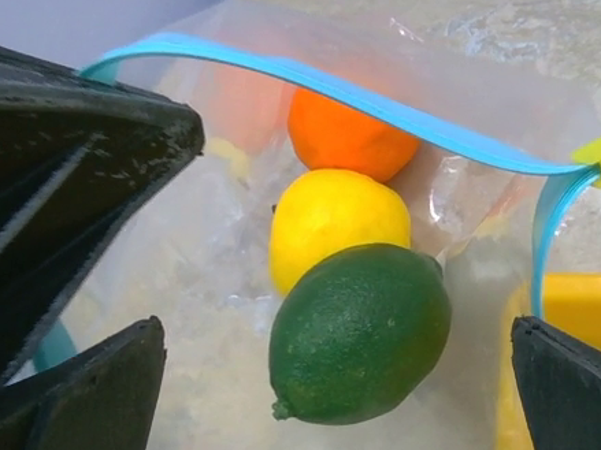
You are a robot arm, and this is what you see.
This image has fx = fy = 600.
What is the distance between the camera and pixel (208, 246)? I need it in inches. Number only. 16.2
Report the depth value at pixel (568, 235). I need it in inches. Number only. 11.6
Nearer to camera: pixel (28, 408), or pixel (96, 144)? pixel (28, 408)
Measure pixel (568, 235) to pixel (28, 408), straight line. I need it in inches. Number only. 10.7
